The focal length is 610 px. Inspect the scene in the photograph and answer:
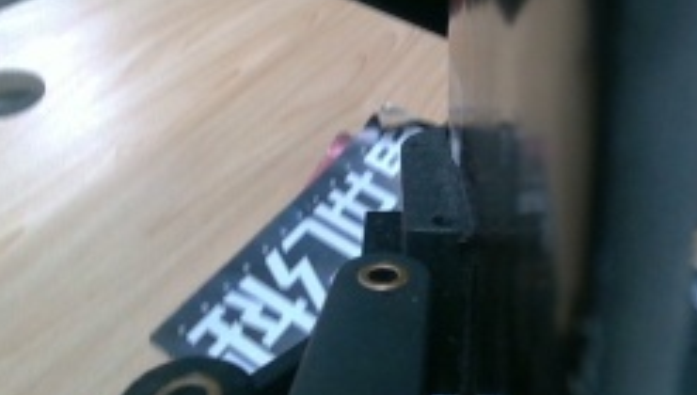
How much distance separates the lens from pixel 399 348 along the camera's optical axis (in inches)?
2.51

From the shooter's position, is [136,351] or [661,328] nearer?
[661,328]

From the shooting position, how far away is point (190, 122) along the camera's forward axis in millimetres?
400

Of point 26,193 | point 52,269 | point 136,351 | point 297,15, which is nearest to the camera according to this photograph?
point 136,351

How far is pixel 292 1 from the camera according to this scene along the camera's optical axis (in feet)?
1.668

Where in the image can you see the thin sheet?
(509,60)

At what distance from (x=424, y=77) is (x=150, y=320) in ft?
0.844

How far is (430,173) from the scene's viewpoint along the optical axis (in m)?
0.107

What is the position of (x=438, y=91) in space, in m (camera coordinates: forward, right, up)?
(0.443, 0.067, 0.078)

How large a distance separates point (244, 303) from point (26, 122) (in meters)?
0.208

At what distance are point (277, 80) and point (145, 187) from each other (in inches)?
4.98

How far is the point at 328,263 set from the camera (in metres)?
0.297

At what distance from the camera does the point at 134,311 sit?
0.307 metres

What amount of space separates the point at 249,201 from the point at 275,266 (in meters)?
0.075

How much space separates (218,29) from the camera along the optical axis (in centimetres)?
47.2

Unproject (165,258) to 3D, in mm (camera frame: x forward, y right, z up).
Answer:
(330, -94, -31)

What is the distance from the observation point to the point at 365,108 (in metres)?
0.423

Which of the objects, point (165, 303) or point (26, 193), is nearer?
point (165, 303)
